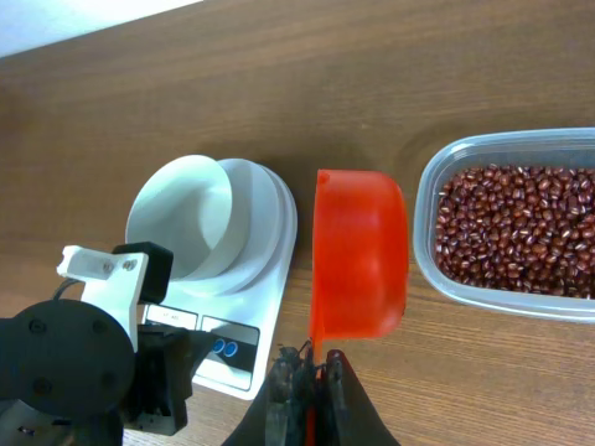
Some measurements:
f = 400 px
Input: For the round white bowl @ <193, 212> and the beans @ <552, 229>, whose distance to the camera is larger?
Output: The round white bowl
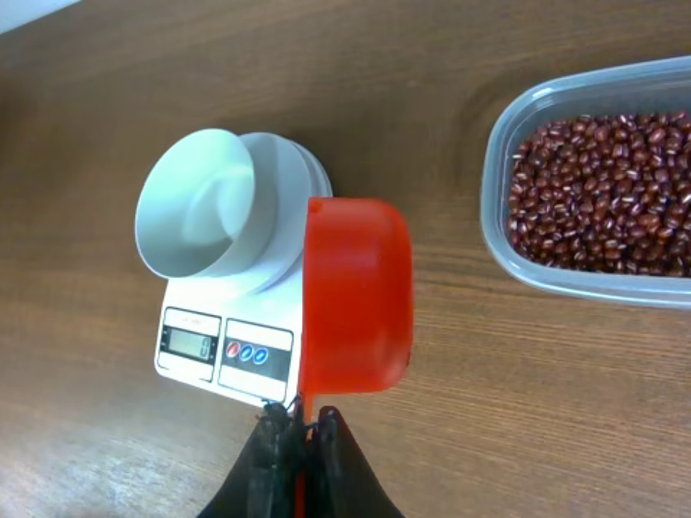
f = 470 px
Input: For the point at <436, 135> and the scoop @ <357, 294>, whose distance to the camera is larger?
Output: The point at <436, 135>
